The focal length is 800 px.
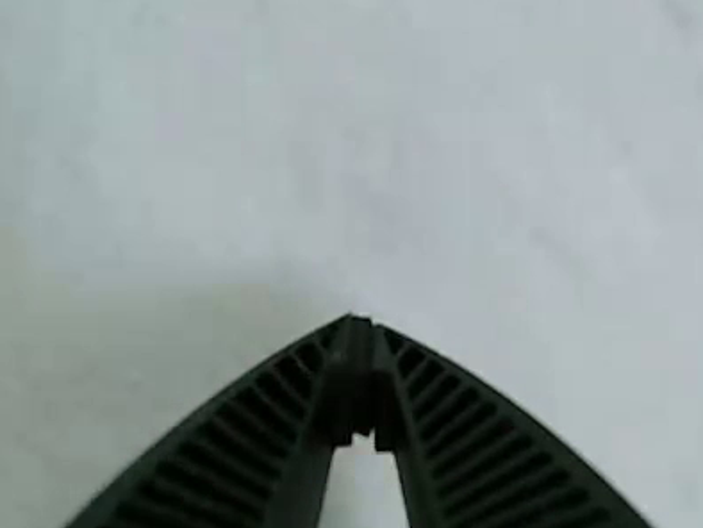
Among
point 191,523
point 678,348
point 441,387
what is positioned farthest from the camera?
point 678,348

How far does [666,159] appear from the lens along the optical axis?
5.60 inches

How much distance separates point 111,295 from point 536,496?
0.091 metres

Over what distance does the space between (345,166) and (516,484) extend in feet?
0.247

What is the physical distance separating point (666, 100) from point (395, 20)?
5.3 cm

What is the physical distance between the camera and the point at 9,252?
0.154 metres

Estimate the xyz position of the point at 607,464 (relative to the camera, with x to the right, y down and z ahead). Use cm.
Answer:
(4.4, 3.4, 13.6)

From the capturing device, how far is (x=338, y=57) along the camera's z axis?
0.153 metres

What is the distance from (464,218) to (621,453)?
0.049 m

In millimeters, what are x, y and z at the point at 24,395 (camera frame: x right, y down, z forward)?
(-58, 23, 149)

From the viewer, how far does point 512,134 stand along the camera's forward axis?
147 millimetres

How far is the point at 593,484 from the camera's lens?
0.297 feet

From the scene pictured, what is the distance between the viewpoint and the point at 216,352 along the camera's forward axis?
147mm

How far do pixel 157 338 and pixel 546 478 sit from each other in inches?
3.20

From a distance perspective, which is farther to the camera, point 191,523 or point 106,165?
point 106,165

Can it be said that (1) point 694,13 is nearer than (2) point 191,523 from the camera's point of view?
No

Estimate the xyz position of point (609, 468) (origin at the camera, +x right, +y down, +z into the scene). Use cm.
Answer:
(4.4, 3.5, 13.6)

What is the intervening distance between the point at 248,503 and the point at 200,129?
0.083m

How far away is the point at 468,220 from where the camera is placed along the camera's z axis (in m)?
0.145

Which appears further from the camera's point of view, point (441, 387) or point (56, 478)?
point (56, 478)

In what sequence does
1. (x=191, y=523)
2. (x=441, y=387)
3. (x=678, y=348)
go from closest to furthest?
1. (x=191, y=523)
2. (x=441, y=387)
3. (x=678, y=348)

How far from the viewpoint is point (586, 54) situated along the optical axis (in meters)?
0.147

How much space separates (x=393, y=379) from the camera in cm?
11.3
